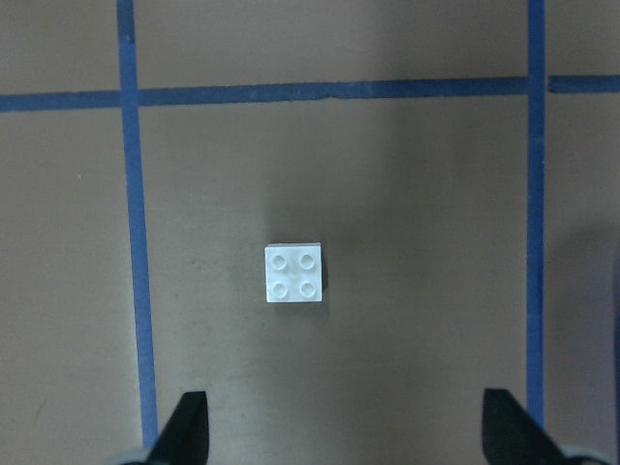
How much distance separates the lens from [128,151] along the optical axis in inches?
10.52

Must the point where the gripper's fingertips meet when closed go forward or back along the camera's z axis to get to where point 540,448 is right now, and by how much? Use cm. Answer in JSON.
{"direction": "back", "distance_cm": 5.0}

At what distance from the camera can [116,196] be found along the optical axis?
26.9cm

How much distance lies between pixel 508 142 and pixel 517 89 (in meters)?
0.031

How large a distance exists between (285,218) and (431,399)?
143mm

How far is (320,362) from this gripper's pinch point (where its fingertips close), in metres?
0.118

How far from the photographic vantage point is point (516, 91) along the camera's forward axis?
0.261 m

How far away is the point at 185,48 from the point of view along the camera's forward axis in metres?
0.262

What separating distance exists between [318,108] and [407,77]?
0.055m

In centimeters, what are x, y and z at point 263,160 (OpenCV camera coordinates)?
(-2.9, -4.4, 26.7)

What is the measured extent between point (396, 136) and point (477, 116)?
48mm

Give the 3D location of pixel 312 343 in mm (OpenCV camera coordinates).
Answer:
(0, 67, 275)

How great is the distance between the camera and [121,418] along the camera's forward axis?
0.280 metres

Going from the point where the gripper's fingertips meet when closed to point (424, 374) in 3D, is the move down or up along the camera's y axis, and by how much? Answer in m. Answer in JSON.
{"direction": "down", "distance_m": 0.028}

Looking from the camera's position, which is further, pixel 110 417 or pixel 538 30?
pixel 110 417

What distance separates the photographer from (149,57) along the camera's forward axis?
10.35 inches

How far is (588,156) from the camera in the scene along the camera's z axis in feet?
0.867

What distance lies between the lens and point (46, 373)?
0.278m

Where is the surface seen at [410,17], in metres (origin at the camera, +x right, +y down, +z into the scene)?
(0.056, -0.125, 0.259)

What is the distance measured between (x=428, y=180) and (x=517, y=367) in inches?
4.99

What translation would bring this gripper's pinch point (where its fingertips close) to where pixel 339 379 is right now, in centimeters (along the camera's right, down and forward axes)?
(0.4, 3.2, 11.6)

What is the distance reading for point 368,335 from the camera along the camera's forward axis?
0.900 ft

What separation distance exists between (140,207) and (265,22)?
0.431 ft
